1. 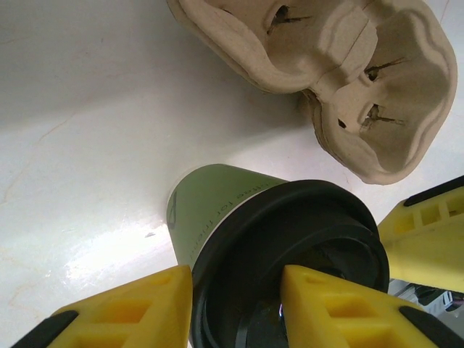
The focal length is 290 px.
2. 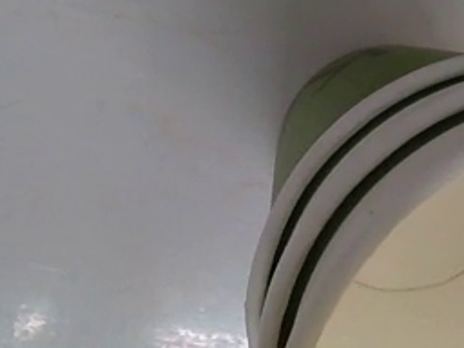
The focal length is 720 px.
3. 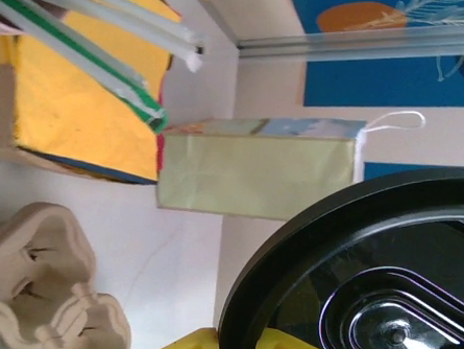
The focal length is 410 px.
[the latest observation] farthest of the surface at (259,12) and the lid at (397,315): The surface at (259,12).
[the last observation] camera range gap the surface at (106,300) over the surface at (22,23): 16.5 centimetres.
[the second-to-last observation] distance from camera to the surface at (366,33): 21.2 centimetres.
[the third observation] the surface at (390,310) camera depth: 9.5 centimetres.
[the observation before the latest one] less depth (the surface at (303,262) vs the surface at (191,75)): The surface at (303,262).
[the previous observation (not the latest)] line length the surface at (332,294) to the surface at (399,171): 1.6 centimetres.
